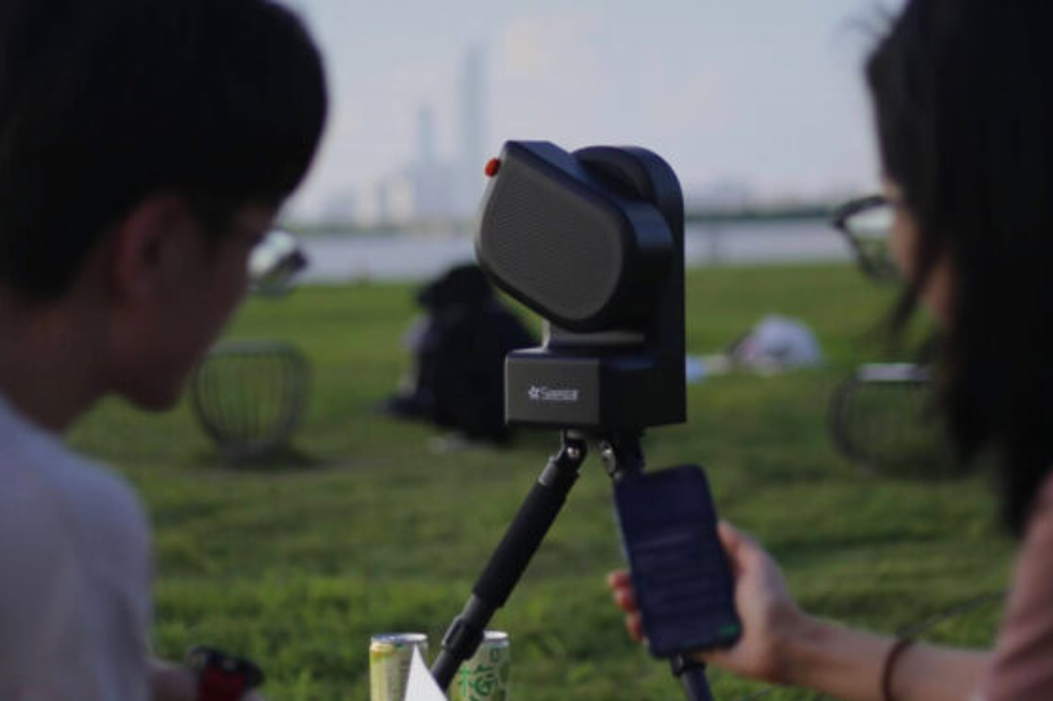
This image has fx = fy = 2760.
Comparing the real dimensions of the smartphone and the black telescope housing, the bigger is the black telescope housing.
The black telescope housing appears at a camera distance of 2.44 m.
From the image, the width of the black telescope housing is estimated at 0.15 m.
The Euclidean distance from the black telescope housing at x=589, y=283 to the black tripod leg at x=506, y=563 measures 0.30 m.
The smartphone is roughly 0.07 m across.
